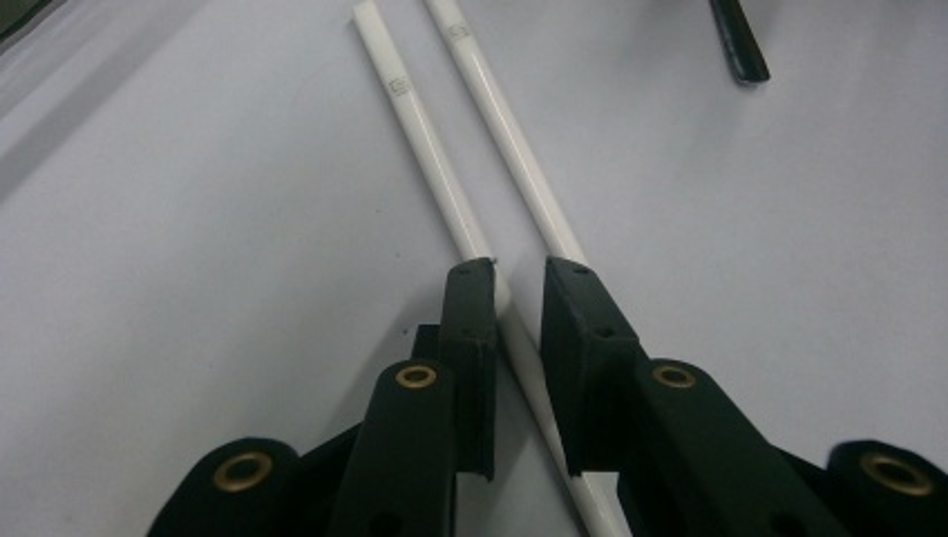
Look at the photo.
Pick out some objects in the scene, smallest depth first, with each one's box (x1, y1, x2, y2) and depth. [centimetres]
white chopstick: [353, 0, 619, 537]; 9.9 cm
white chopstick: [427, 0, 588, 264]; 13.8 cm

